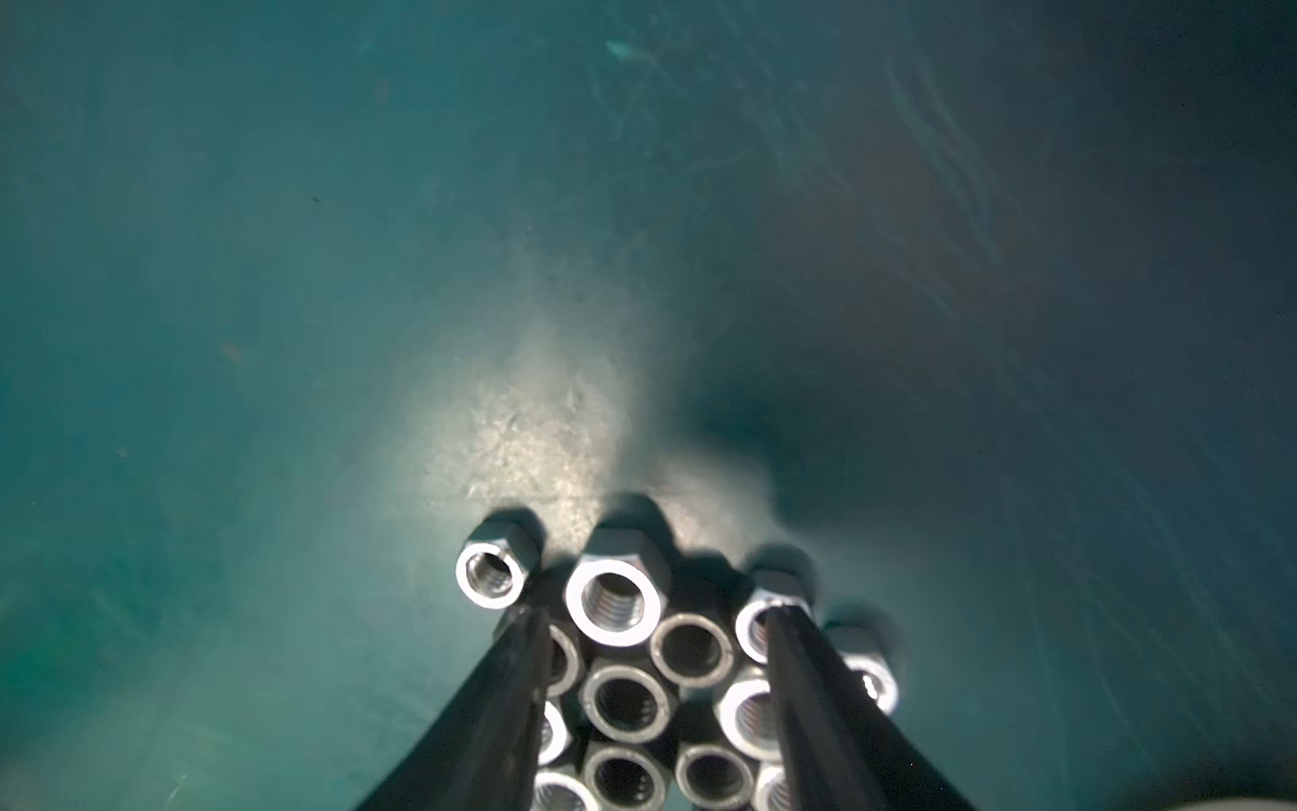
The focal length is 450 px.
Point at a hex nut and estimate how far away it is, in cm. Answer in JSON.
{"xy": [619, 584], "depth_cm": 11.9}
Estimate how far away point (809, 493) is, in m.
0.11
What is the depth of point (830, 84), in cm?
9.1
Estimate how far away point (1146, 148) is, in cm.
8.6
